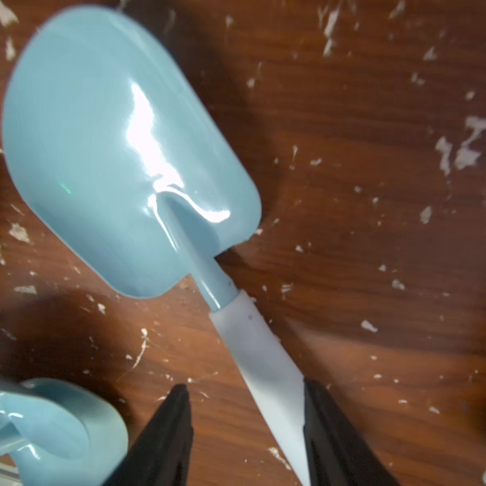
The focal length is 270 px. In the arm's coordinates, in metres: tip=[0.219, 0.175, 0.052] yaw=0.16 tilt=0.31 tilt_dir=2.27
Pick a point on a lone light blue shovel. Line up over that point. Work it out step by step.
Lone light blue shovel: at (122, 159)
Spot straight below the gripper: (252, 338)
Gap right in the image ≈ -0.050 m
Gap up in the image ≈ 0.077 m
Image right, in the arm's axes = (cos(yaw), sin(yaw)) = (cos(0.16), sin(0.16)) = (0.987, 0.159)
Image up, in the arm's axes = (-sin(yaw), cos(yaw)) = (-0.159, 0.987)
Move = gap right * image right + gap up * image up = -0.050 * (0.987, 0.159) + 0.077 * (-0.159, 0.987) = (-0.062, 0.068) m
New position = tip + move = (0.219, 0.175) + (-0.062, 0.068) = (0.157, 0.243) m
Distance to move = sqrt((-0.062)^2 + 0.068^2) = 0.092 m
Already lined up (within 0.02 m)? 0.092 >= 0.02, so no
